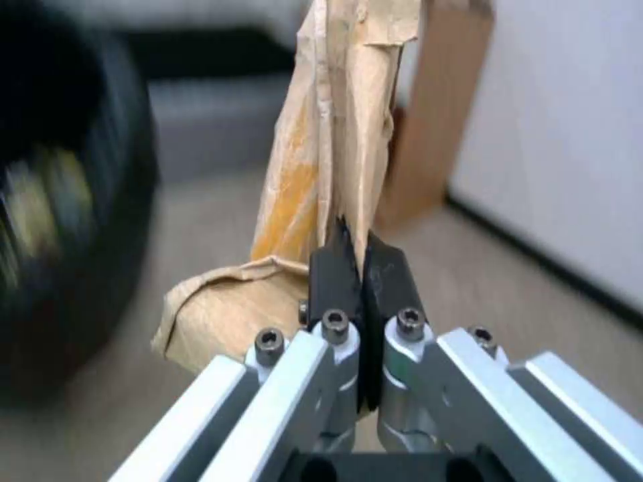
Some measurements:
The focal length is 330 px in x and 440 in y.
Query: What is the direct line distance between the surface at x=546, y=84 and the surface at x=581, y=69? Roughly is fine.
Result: 0.07 metres or so.
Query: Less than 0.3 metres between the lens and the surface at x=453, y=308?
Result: no
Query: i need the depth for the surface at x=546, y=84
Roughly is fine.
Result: About 0.80 metres from the camera.
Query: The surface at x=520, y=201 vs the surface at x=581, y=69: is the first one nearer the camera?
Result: no
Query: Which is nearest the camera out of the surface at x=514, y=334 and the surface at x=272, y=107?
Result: The surface at x=514, y=334 is the nearer one.
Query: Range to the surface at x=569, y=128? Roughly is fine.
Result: It's about 0.78 metres away.
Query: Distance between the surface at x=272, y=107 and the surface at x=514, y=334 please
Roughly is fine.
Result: Somewhere around 0.75 metres.
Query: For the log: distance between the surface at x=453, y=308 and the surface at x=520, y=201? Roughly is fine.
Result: Best guess: 0.36 metres.
